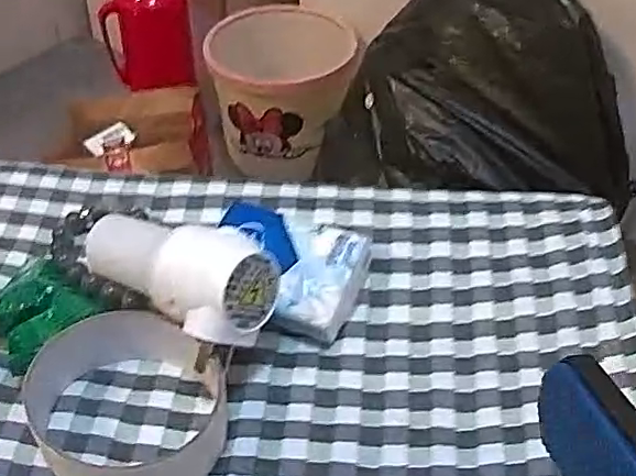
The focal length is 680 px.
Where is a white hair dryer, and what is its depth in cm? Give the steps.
Pixel: (179, 267)
Edges: (155, 308), (207, 226)
Size in the image = √((207 - 155)² + (308 - 226)²) = 97 px
Real size ≈ 4.1 cm
Depth = focal length · real size / size in the image = 680 · 4.1 / 97 = 28.7 cm
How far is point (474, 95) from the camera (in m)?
0.766
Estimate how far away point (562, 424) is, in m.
0.097
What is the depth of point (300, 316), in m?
0.294
